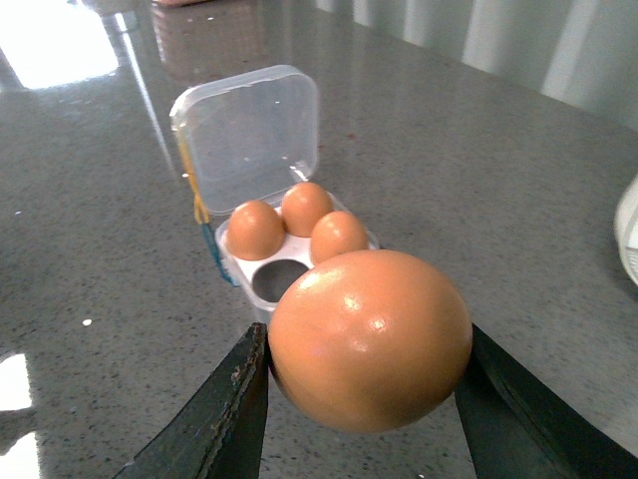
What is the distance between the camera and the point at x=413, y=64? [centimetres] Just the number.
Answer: 65.8
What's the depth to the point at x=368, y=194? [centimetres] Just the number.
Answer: 39.4
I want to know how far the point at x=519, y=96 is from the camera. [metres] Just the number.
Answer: 0.549
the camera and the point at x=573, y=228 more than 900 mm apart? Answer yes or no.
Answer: No.
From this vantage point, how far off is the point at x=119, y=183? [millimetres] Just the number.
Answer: 420
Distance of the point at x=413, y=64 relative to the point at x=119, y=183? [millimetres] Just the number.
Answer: 498
